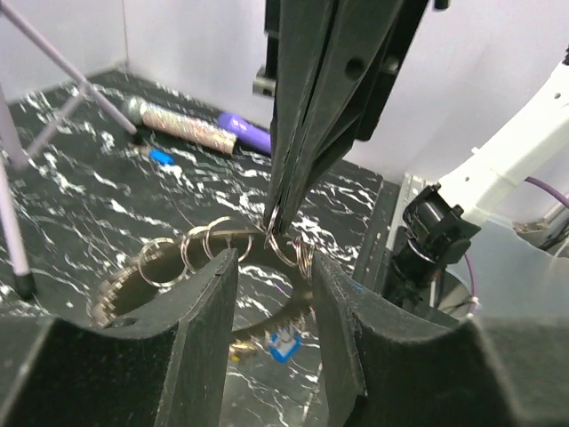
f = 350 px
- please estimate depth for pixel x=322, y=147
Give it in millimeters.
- 174 mm
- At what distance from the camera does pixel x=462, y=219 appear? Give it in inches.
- 16.8 in
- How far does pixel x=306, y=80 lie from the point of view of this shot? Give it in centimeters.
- 15.4 cm
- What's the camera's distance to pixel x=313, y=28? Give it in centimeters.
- 14.6 cm
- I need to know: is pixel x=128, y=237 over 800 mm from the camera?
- nope
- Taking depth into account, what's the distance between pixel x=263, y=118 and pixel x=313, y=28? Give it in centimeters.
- 68.5 cm
